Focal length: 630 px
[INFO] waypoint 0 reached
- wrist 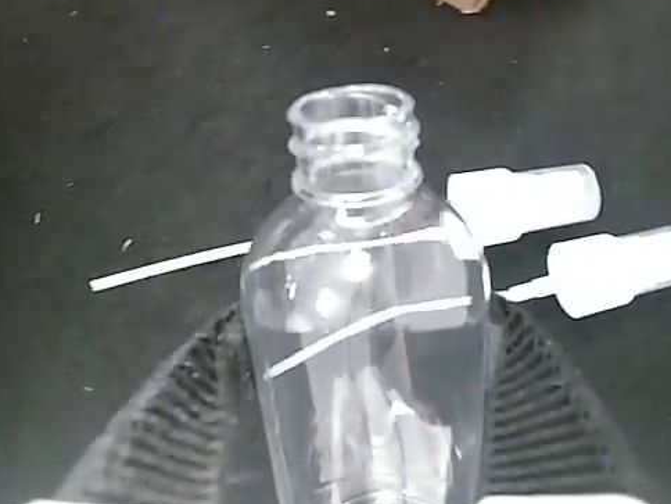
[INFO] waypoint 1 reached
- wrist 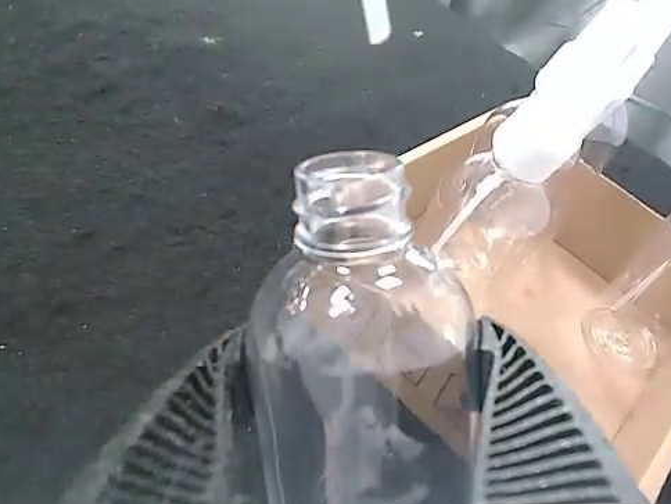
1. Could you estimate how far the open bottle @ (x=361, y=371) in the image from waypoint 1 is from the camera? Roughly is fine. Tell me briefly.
0.11 m, roughly.
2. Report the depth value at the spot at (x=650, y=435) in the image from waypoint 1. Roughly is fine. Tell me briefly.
About 0.22 m from the camera.
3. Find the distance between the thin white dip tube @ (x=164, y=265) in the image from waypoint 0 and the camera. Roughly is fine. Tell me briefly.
Close to 0.20 m.
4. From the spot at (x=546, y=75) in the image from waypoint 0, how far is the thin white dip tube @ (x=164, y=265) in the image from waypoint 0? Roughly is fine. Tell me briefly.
My estimate is 0.14 m.
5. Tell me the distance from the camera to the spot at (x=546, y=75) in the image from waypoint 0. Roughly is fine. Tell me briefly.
About 0.20 m.
